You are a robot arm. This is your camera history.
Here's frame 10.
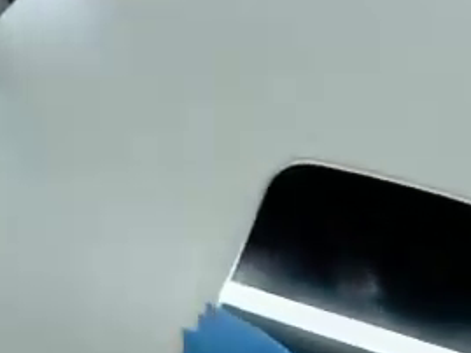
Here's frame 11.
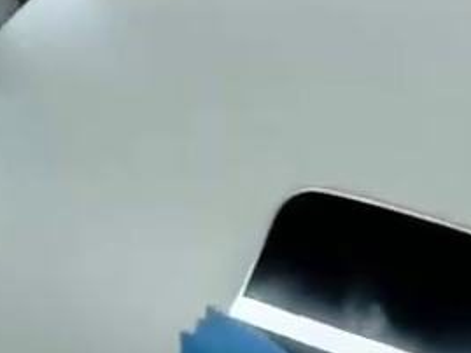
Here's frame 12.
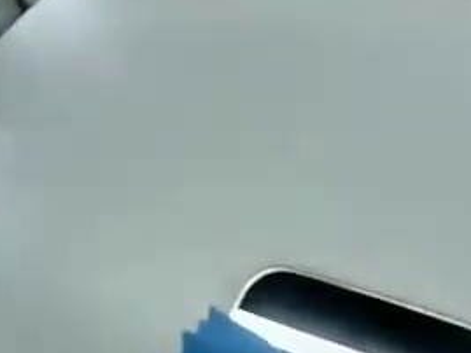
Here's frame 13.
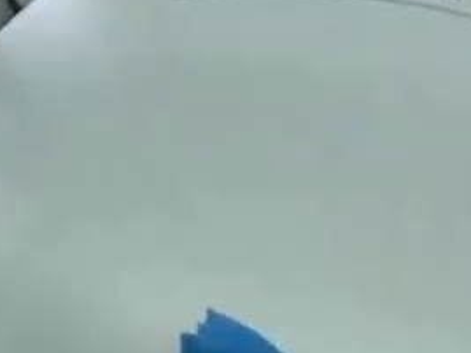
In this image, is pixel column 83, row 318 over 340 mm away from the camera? Nope
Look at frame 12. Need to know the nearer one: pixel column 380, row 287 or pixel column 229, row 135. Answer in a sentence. Pixel column 380, row 287 is nearer.
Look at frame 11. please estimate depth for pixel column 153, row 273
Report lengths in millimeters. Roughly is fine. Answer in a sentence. It's roughly 165 mm from the lens.
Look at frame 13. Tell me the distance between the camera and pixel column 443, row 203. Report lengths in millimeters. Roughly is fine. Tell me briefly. Around 153 mm.
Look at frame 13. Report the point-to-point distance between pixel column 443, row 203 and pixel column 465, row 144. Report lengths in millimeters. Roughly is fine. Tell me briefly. Roughly 43 mm in a straight line.
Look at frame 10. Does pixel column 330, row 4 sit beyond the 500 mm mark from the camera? Nope
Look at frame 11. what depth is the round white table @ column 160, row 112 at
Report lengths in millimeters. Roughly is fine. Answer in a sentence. It's roughly 231 mm from the lens.
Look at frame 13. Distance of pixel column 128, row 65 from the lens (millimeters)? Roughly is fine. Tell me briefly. Around 294 mm.
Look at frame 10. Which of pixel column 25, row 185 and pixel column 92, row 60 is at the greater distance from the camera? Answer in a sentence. Pixel column 92, row 60 is the more distant one.
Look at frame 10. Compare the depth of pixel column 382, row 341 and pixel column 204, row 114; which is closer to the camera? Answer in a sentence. Pixel column 382, row 341 sits closer.
